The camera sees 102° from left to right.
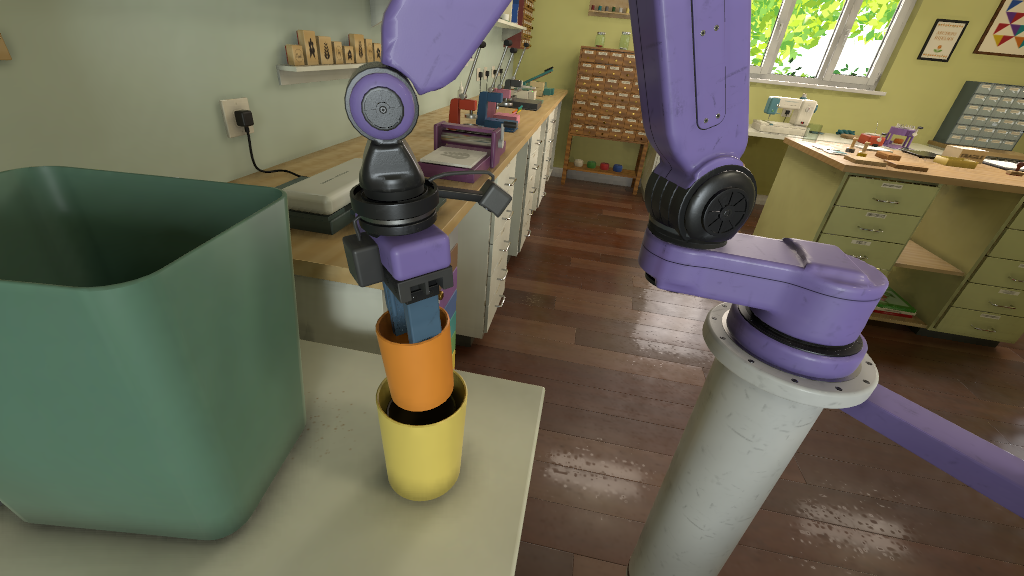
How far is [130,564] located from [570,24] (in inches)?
181.65

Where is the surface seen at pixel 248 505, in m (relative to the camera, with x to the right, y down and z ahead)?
(-0.281, 0.232, 0.449)

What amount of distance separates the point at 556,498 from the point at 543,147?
2.57 metres

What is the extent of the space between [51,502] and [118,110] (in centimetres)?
70.3

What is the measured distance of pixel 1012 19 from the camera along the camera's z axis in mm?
3402

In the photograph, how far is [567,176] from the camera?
4.66 m

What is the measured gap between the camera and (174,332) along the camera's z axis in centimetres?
30.7

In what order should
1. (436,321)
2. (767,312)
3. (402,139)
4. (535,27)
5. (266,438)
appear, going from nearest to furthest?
(402,139) → (436,321) → (767,312) → (266,438) → (535,27)

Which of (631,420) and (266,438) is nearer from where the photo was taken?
(266,438)

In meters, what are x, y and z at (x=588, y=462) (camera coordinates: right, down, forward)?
(0.267, 0.608, 1.467)

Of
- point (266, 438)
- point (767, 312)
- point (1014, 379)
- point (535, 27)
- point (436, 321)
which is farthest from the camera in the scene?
point (535, 27)

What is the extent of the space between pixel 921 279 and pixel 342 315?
10.278 ft

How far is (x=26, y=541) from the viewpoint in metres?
0.42

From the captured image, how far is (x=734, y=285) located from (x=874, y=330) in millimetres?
2743

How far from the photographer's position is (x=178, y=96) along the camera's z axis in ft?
2.89

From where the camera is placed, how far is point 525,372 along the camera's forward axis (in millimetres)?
1841

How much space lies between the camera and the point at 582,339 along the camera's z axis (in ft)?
6.85

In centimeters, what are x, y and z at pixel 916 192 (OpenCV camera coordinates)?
(192.5, -45.5, 200.4)

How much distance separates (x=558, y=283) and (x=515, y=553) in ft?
7.05

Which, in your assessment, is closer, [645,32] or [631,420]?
[645,32]

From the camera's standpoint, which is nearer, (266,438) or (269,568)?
(269,568)

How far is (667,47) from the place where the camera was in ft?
1.02

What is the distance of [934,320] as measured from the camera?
2296 mm
